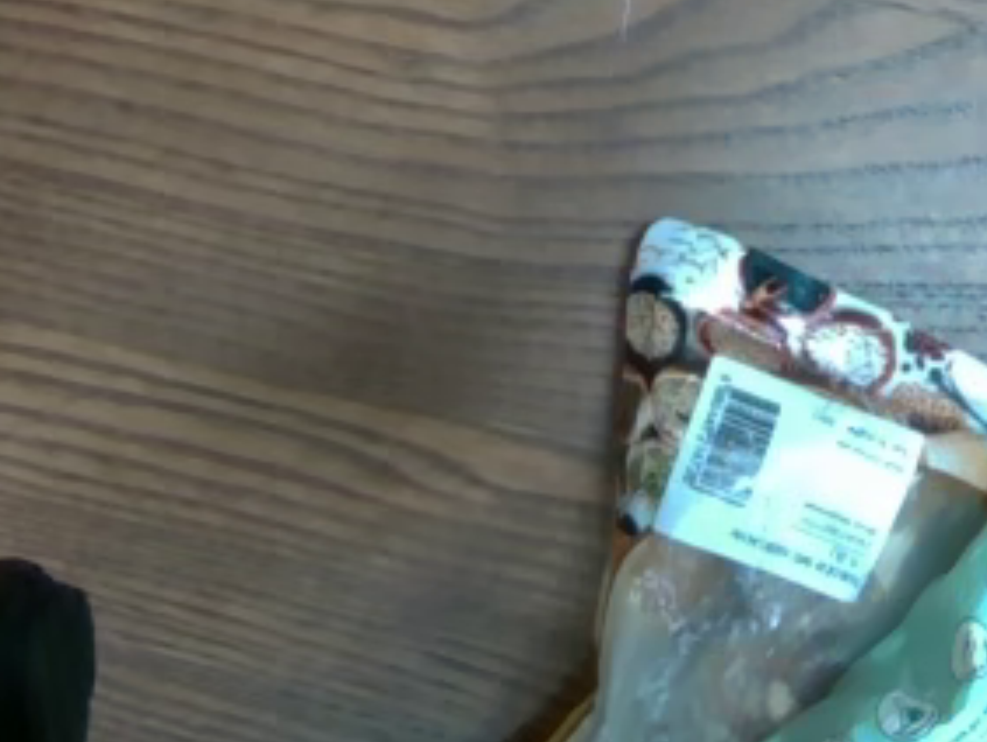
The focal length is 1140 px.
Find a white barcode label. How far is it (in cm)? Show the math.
Location: (796, 467)
Endpoints: (684, 443), (890, 520)
Span in pixels = √((890 − 684)² + (520 − 443)²) = 220 px
Physical span ≈ 4.7 cm
Distance from the camera = focal length × physical span ÷ span in pixels = 1140 × 4.7 ÷ 220 = 24.4 cm
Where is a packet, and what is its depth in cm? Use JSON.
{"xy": [887, 663], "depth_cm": 23.1}
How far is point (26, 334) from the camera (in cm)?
28.4
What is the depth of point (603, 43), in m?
0.281
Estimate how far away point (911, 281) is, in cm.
27.3
